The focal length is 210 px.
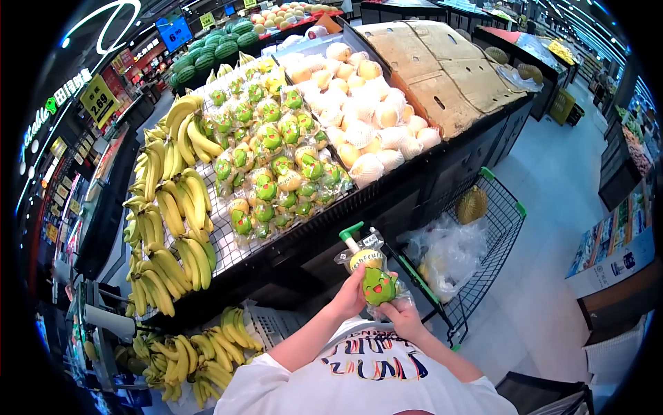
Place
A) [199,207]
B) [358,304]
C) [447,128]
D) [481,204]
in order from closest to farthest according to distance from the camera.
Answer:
[358,304]
[199,207]
[447,128]
[481,204]

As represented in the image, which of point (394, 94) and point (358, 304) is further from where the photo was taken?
point (394, 94)

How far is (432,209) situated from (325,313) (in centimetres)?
128.1

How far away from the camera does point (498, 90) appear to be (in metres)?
1.02

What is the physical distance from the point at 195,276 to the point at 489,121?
1.56m

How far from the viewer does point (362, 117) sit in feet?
2.38

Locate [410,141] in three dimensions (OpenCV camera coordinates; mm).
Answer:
(246, -249, 732)

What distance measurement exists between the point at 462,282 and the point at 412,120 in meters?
0.71

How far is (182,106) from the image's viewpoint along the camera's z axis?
2.111 feet

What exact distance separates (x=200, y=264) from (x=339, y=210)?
1.761 feet

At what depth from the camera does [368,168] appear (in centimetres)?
68.3

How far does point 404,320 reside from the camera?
0.38 meters

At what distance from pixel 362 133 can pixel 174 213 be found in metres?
0.76

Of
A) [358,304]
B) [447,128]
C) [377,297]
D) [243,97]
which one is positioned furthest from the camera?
[447,128]

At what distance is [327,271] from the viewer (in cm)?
107.3

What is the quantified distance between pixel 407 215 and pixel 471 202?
1.215 feet

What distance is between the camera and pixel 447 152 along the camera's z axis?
0.88 metres

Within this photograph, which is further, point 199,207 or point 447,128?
point 447,128

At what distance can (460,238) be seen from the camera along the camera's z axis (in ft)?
3.36

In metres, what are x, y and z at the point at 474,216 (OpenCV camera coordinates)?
(0.717, 0.041, 1.013)

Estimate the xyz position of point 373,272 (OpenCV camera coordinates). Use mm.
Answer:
(56, 122, 396)

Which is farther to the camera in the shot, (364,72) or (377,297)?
(364,72)

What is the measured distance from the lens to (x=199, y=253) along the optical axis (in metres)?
0.60
